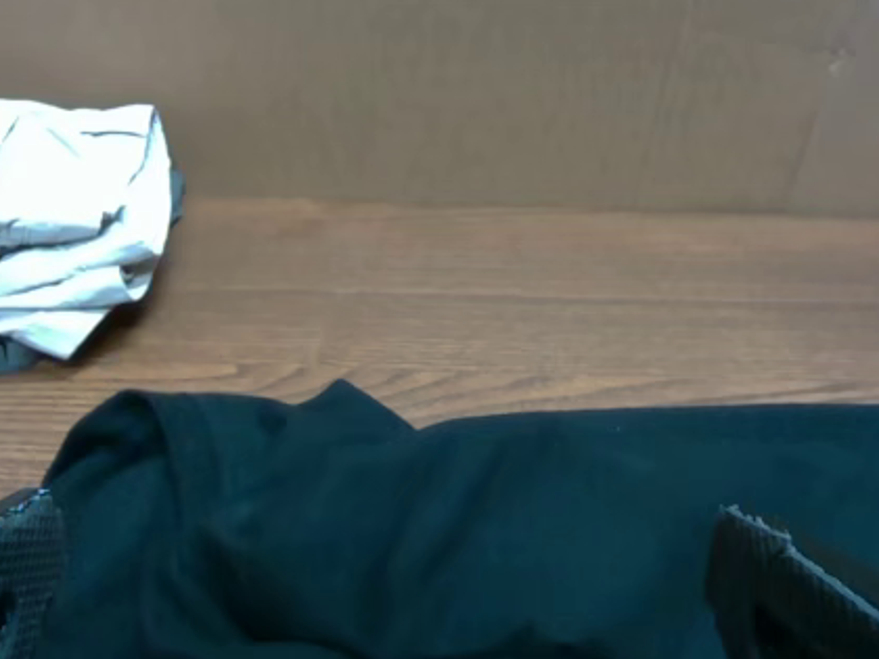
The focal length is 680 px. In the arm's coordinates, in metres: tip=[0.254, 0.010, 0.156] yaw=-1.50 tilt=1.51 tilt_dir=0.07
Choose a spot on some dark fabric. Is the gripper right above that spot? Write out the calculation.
Dark fabric: pixel (296, 530)
Going straight down, the gripper lands: below the image
Error right in the image ≈ -0.027 m
Error up in the image ≈ 0.100 m
Image right, in the arm's axes = (cos(yaw), sin(yaw)) = (cos(-1.50), sin(-1.50)) = (0.071, -0.997)
Image up, in the arm's axes = (-sin(yaw), cos(yaw)) = (0.997, 0.071)
Move = error right × image right + error up × image up = -0.027 × (0.071, -0.997) + 0.100 × (0.997, 0.071) = (0.098, 0.034) m
Target = tip + move = (0.254, 0.010) + (0.098, 0.034) = (0.352, 0.044) m
Length of the move = √(0.098² + 0.034²) = 0.104 m
Lined up (within 0.02 m)? 0.104 ≥ 0.02, so no
